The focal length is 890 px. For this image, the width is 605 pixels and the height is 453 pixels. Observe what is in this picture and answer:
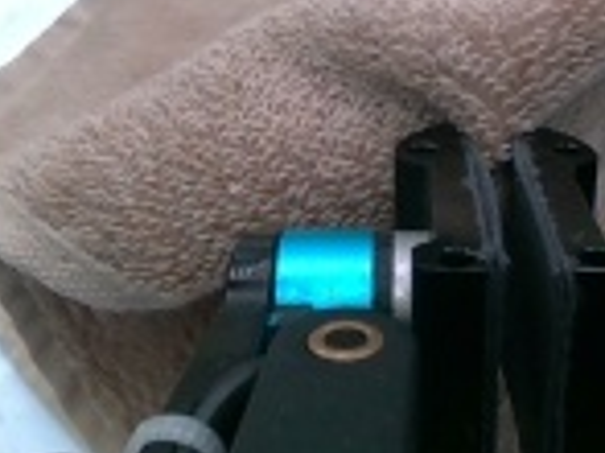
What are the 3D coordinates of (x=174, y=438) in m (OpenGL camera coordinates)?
(-0.009, -0.015, -0.068)

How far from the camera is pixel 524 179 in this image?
94mm

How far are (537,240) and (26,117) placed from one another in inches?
11.55

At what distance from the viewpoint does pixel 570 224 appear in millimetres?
84

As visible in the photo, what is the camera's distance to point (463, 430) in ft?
0.274

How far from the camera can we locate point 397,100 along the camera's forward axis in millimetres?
123

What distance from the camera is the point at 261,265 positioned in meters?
0.088

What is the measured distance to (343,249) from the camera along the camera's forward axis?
87mm

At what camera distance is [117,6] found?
36.9cm

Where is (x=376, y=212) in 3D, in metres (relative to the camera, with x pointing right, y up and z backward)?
(0.011, 0.002, -0.123)

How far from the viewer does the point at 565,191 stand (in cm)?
9.0

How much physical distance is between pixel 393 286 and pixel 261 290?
0.012 meters

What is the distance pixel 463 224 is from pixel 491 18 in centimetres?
4.3

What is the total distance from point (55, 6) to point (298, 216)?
300 mm

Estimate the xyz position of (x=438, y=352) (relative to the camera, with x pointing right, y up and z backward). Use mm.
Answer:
(13, -11, -82)

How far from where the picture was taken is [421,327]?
0.267 feet

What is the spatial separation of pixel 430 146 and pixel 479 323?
3.4cm
